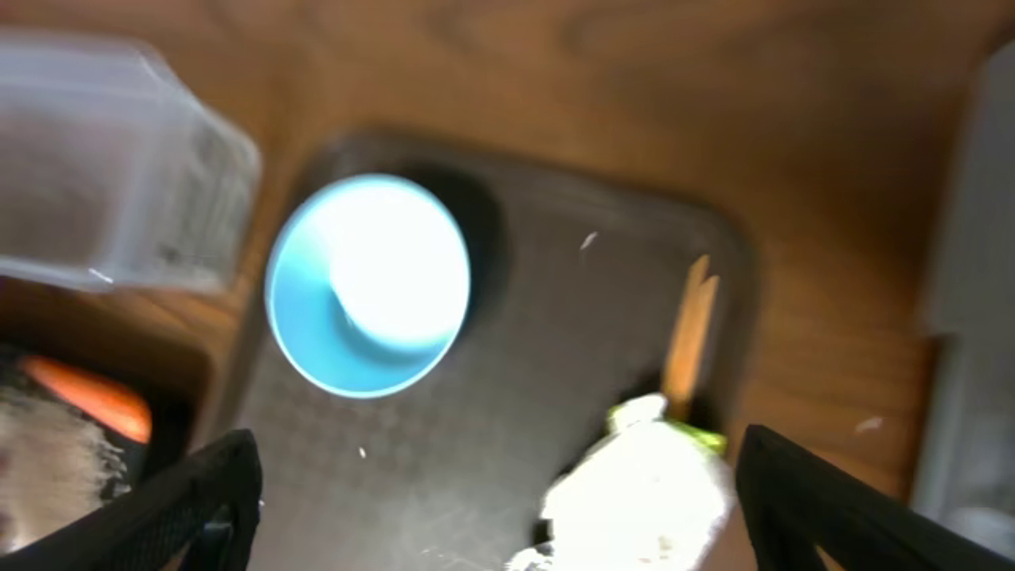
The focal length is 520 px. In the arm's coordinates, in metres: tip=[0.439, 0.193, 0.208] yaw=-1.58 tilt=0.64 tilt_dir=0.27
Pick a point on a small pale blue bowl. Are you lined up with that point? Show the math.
Small pale blue bowl: at (368, 284)
Where the gripper would land if lowered vertically: (577, 410)
Error right in the image ~ -0.132 m
Error up in the image ~ 0.076 m
Image right, in the arm's axes = (cos(yaw), sin(yaw)) = (cos(-1.58), sin(-1.58)) = (-0.009, -1.000)
Image up, in the arm's axes = (-sin(yaw), cos(yaw)) = (1.000, -0.009)
Move = error right * image right + error up * image up = -0.132 * (-0.009, -1.000) + 0.076 * (1.000, -0.009) = (0.077, 0.131) m
New position = tip + move = (0.439, 0.193) + (0.077, 0.131) = (0.516, 0.324) m
Length of the move = sqrt(0.077**2 + 0.131**2) = 0.152 m
Lined up (within 0.02 m)? 0.152 >= 0.02, so no
